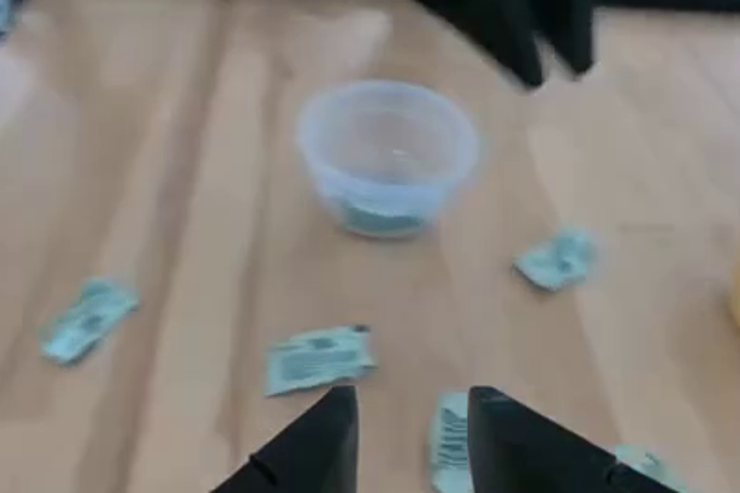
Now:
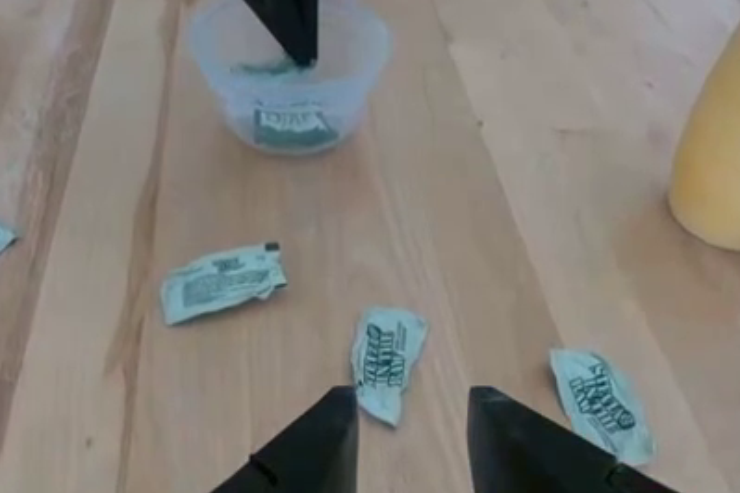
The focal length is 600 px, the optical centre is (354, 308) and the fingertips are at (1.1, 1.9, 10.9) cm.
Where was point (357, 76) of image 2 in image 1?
[443, 173]
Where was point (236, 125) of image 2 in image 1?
[329, 204]
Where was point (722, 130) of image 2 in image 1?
out of view
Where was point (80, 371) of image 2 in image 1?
[192, 431]
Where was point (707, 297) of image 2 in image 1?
out of view
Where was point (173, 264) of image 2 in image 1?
[274, 339]
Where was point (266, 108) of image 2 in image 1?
[357, 192]
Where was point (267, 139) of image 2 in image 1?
[358, 221]
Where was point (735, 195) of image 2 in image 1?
out of view
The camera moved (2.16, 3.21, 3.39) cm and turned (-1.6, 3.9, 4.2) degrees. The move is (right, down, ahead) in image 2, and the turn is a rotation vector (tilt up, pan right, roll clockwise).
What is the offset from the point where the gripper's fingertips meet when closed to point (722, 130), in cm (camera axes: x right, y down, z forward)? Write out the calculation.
Same point in image 1: out of view, so can't triangulate
Depth by eye ≈ 27.6 cm
Right of the camera ≈ 17.1 cm
Down from the camera ≈ -8.3 cm
From the fingertips = (right, down, depth) − fingertips = (17.1, -8.3, 27.6) − (1.1, 1.9, 10.9) = (16.0, -10.2, 16.7) cm
Would the fingertips close on that exact spot? no
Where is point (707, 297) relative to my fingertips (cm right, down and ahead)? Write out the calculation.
Same point in image 1: out of view, so can't triangulate
Depth by eye ≈ 29.8 cm
Right of the camera ≈ 17.7 cm
Down from the camera ≈ -0.6 cm
From the fingertips = (right, down, depth) − fingertips = (17.7, -0.6, 29.8) − (1.1, 1.9, 10.9) = (16.6, -2.5, 18.9) cm
Would the fingertips close on that exact spot? no
